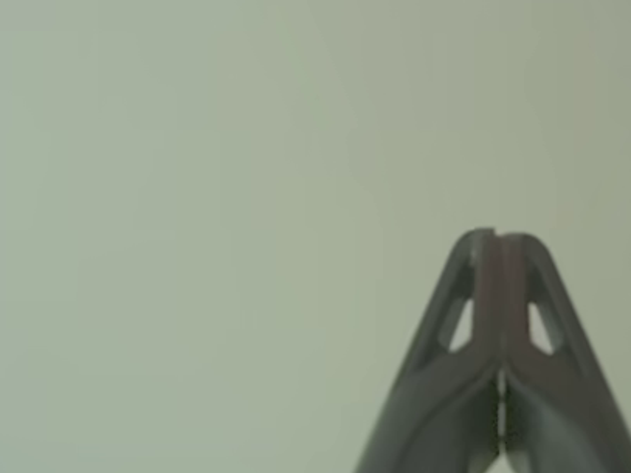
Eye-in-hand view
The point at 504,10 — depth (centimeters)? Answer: 69.5 centimeters
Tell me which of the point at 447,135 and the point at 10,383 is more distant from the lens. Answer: the point at 10,383
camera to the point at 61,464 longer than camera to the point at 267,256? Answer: yes
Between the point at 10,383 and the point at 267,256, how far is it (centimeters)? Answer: 33.1 centimeters
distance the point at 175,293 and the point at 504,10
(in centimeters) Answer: 45.6 centimeters
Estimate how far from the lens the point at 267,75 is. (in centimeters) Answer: 75.0 centimeters
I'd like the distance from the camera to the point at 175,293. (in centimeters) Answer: 86.1 centimeters
